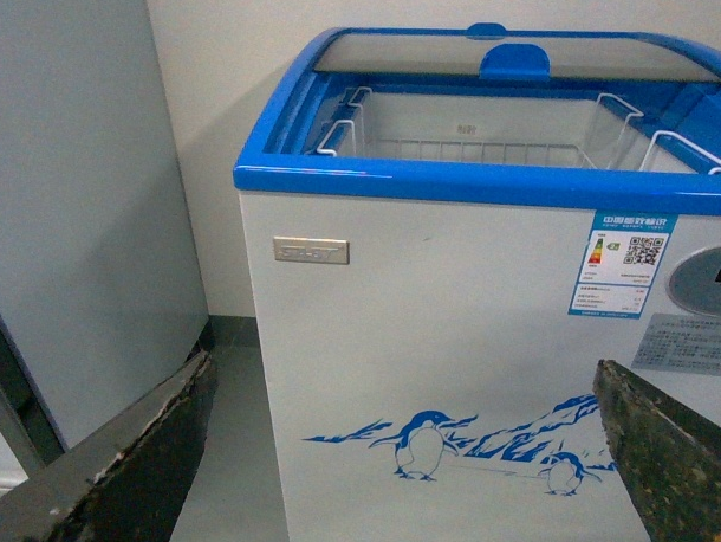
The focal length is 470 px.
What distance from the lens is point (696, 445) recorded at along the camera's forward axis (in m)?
0.073

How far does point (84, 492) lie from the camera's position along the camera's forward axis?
0.061 metres

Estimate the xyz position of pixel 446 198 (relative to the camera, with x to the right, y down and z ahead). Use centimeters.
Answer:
(7.0, -6.0, 38.8)

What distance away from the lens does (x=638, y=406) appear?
85 mm

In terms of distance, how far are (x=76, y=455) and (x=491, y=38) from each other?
31.09 inches

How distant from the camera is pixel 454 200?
0.389 metres

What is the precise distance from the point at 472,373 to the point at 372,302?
0.425 ft

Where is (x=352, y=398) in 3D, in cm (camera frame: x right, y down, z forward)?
(-0.8, 14.0, 52.0)

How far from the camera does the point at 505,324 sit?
0.447 metres

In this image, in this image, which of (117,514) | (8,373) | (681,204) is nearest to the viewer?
(117,514)

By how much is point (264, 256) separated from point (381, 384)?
18.5 centimetres

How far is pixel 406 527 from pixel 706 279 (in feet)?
1.571

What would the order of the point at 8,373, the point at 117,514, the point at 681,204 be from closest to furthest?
the point at 117,514, the point at 681,204, the point at 8,373

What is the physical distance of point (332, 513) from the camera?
0.640 meters

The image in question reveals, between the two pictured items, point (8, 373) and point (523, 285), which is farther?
point (8, 373)

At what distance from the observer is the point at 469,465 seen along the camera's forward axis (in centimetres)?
55.7

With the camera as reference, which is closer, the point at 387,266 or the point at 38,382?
the point at 387,266

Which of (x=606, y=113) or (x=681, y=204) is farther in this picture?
(x=606, y=113)

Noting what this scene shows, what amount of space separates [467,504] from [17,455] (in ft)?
2.081

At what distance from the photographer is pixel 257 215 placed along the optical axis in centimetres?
42.4

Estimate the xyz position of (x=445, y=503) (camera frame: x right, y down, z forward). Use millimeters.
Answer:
(109, 299, 601)

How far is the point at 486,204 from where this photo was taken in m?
0.388

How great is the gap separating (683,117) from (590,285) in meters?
0.323
